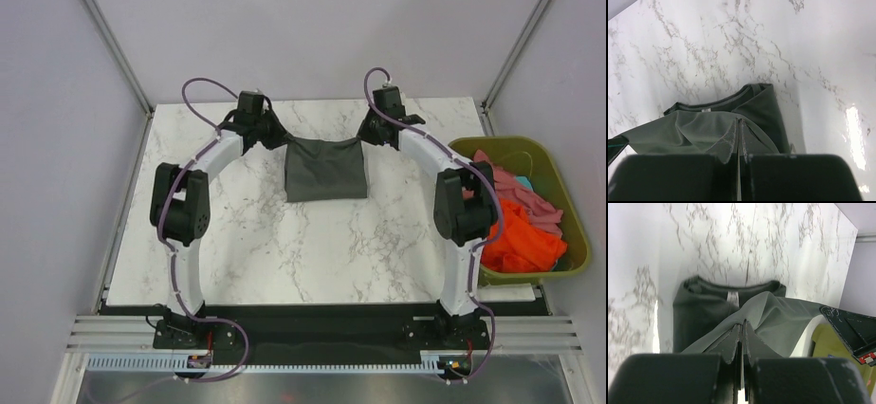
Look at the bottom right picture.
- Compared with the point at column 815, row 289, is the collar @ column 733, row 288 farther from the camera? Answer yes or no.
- No
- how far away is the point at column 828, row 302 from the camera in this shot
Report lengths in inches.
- 21.8in
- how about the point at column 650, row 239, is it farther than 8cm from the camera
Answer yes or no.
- Yes
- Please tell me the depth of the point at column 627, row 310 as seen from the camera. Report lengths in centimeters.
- 17.5cm
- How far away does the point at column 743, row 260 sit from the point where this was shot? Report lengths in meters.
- 0.267m
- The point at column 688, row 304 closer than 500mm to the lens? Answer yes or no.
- Yes
